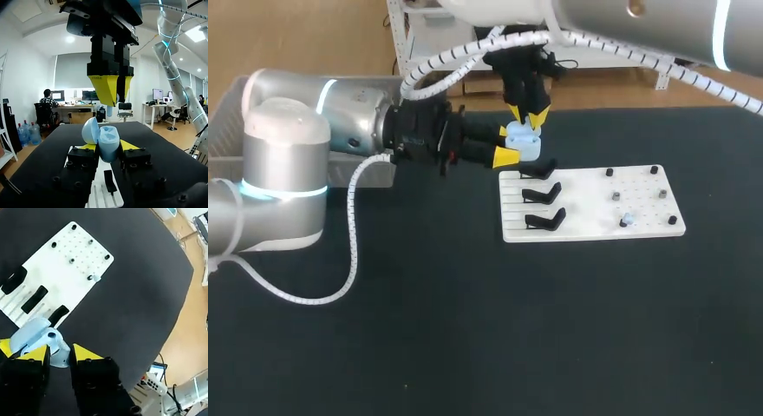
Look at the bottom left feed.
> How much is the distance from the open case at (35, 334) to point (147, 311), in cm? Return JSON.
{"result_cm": 38.2}
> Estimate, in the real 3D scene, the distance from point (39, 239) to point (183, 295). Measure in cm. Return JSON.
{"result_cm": 56.4}
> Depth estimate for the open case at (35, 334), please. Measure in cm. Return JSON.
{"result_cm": 11.4}
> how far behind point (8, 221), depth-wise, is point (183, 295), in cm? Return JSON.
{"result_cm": 28.5}
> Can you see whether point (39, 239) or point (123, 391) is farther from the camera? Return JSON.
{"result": "point (39, 239)"}
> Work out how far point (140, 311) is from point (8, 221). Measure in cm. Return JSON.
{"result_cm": 45.0}
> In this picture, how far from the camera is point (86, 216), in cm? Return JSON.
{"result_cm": 35.7}
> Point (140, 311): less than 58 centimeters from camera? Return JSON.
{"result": true}
